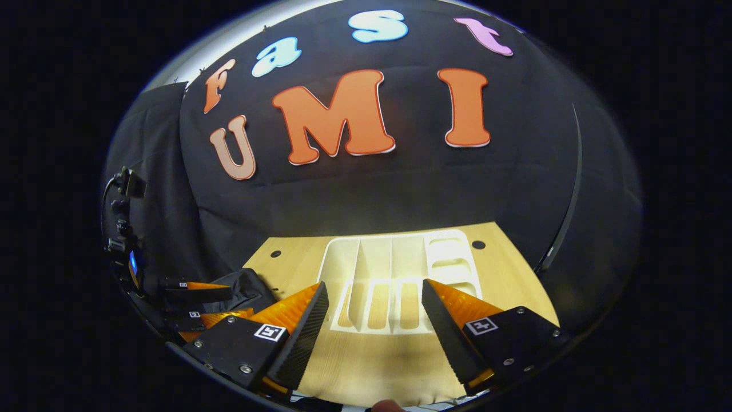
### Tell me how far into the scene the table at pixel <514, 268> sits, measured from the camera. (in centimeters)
The distance between the lens and the table at pixel <514, 268> is 43.2 centimeters.

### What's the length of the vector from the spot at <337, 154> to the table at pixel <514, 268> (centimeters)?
Going straight from the spot at <337, 154> to the table at pixel <514, 268> covers 71.9 centimeters.

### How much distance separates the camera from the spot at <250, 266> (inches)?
Relative to the camera, the spot at <250, 266> sits at a depth of 26.7 inches.

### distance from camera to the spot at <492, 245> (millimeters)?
The estimated depth of the spot at <492, 245> from the camera is 557 millimeters.

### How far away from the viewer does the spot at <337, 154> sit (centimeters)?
The spot at <337, 154> lies at roughly 52.3 centimeters from the camera.

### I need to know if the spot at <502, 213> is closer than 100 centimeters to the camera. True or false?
True.

